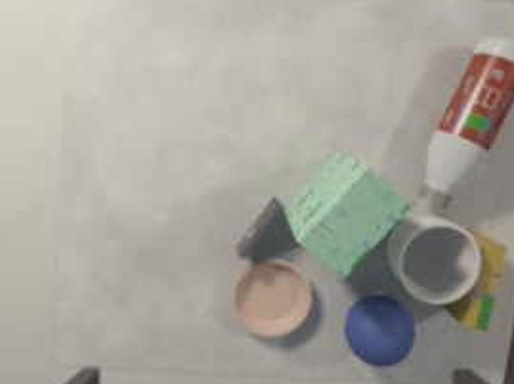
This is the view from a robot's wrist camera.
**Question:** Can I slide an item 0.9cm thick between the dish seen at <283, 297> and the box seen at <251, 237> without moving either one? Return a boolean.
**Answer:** True

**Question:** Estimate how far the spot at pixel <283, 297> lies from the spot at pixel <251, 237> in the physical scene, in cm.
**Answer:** 8.4cm

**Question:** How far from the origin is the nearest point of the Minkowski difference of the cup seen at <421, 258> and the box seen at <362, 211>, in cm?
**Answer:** 3.6cm

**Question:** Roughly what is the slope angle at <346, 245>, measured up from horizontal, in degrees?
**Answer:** 0°

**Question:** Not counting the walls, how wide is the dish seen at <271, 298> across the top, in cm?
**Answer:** 7.3cm

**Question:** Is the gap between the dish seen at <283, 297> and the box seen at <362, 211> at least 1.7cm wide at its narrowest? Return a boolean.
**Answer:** True

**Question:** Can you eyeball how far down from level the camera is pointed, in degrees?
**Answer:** 80°

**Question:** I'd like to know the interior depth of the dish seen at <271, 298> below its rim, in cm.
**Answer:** 1.2cm

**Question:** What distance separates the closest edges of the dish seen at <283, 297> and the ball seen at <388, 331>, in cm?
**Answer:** 3.6cm

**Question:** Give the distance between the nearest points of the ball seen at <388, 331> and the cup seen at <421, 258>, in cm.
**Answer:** 2.0cm

